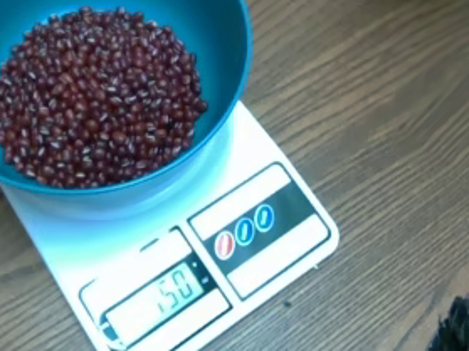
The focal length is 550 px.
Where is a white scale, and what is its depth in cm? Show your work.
Pixel: (167, 264)
Edges: (64, 293), (289, 161)
Size in pixels = sqrt((289 - 64)**2 + (293 - 161)**2) = 261 px
Physical size ~ 15.2 cm
Distance = focal length * physical size / size in pixels = 550 * 15.2 / 261 = 32.0 cm
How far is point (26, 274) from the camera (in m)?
0.324
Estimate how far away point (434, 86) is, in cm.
37.9
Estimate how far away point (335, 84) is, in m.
0.379
